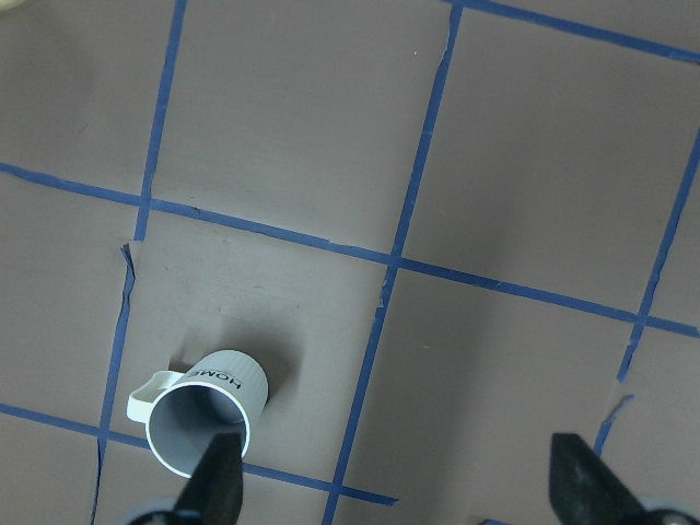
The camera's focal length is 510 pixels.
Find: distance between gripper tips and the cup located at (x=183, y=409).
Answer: 36.0cm away.
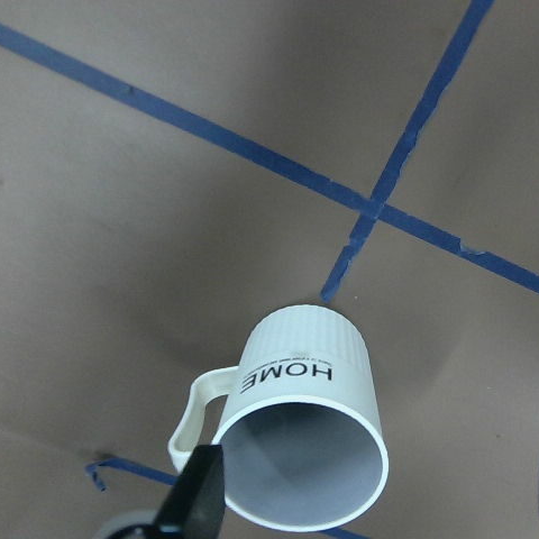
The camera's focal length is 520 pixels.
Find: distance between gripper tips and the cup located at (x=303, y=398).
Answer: 7.3cm away.
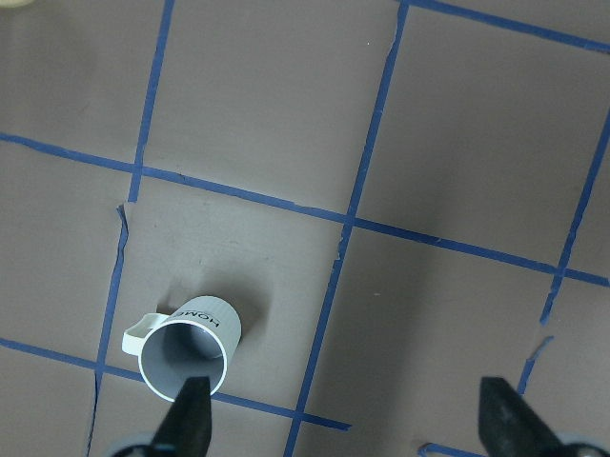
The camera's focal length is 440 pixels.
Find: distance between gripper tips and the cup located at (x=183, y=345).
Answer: 38.9cm away.
